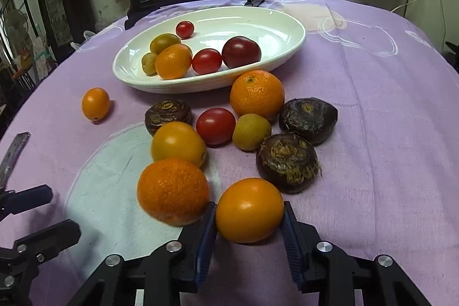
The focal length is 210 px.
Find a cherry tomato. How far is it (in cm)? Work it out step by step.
Location: (215, 125)
Endpoints: (215, 108), (215, 145)
Span in pixels = 145 − 108 = 37 px
Actual span ≈ 2.8 cm
Distance from the camera = focal length × actual span / span in pixels = 210 × 2.8 / 37 = 15.9 cm
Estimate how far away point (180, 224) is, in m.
0.116
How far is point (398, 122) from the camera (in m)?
0.166
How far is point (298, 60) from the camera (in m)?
0.234
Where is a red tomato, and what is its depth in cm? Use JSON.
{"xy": [208, 59], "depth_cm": 19.1}
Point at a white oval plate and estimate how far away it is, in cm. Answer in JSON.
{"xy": [279, 35], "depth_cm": 25.9}
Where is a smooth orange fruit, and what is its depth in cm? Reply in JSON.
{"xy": [249, 212], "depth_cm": 9.9}
